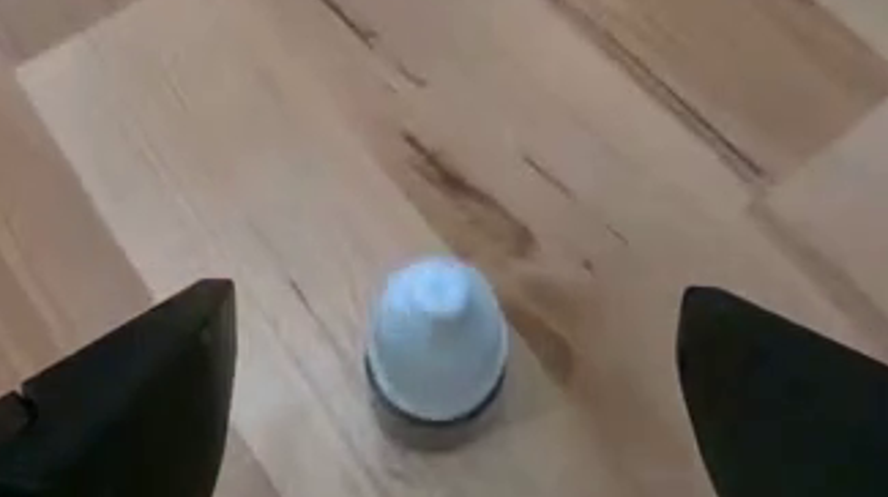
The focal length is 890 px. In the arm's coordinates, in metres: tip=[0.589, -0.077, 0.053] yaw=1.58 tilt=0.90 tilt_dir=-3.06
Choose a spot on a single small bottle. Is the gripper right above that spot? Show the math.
Single small bottle: at (435, 342)
Going straight down, the gripper lands at: (476, 331)
Offset right in the picture ≈ -0.004 m
Offset up in the picture ≈ -0.006 m
Picture right, in the arm's axes = (cos(yaw), sin(yaw)) = (cos(1.58), sin(1.58)) = (-0.009, 1.000)
Picture up, in the arm's axes = (-sin(yaw), cos(yaw)) = (-1.000, -0.009)
Move = offset right × picture right + offset up × picture up = -0.004 × (-0.009, 1.000) + (-0.006) × (-1.000, -0.009) = (0.006, -0.004) m
Goal = tip + move = (0.589, -0.077) + (0.006, -0.004) = (0.595, -0.081) m
Distance to move = √(0.006² + (-0.004)²) = 0.007 m
Lined up (within 0.02 m)? 0.007 < 0.02, so yes
